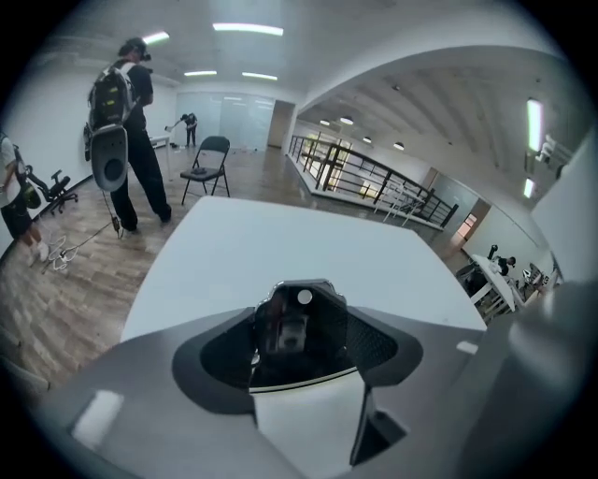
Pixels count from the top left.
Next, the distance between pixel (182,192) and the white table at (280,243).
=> 2350 millimetres
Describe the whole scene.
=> A fisheye view shows a large, bright indoor room with white walls, a wood-look floor and long ceiling lights. A white tabletop lies just beyond the gripper, with a black chair behind it and a person wearing a backpack standing to the left. Dark railings and more work areas can be seen on the right.
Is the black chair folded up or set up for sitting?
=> The black chair is unfolded and set up for sitting.
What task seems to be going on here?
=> No clear handling task is under way, as the gripper is over a bare white surface while people stand around the room.
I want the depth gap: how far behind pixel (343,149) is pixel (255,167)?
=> 1132 millimetres
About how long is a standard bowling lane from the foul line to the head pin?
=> It is 60 feet, or about 18.3 metres, from the foul line to the head pin.
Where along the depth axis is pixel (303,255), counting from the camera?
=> 282 millimetres
